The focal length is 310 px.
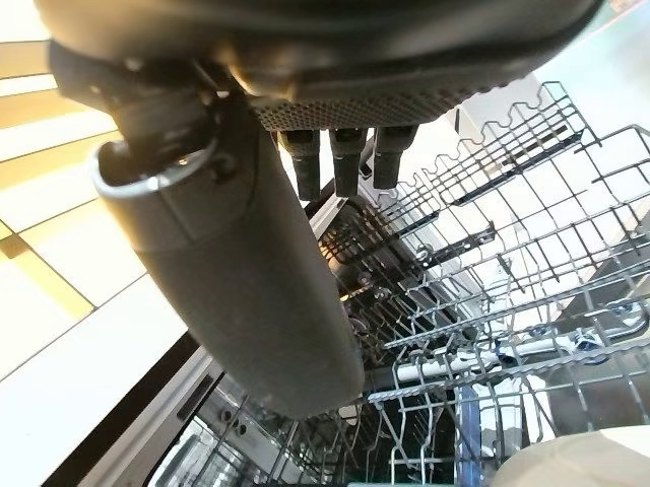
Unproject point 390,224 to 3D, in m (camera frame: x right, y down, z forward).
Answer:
(0.127, -0.054, 0.581)

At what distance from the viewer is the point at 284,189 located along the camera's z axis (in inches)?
2.49

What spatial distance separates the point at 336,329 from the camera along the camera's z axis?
0.267 ft

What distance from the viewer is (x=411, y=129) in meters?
0.113

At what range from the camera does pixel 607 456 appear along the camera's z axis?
0.392ft

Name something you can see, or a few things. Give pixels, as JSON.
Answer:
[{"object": "wire tines", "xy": [488, 294]}]

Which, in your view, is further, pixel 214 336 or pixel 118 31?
pixel 214 336

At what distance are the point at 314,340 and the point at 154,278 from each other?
1.52 inches

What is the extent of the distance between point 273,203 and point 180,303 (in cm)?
2.8

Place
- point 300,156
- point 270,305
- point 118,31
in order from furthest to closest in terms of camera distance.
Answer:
point 300,156
point 270,305
point 118,31

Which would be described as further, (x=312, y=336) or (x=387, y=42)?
(x=312, y=336)

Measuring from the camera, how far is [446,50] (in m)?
0.049

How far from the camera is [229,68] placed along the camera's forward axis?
50 millimetres

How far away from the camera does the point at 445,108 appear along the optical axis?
72 millimetres

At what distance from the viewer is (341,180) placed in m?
0.171

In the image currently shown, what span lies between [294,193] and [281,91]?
2.0cm

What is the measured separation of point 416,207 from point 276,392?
0.536m

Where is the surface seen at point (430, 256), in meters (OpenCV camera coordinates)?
(0.207, 0.006, 0.596)
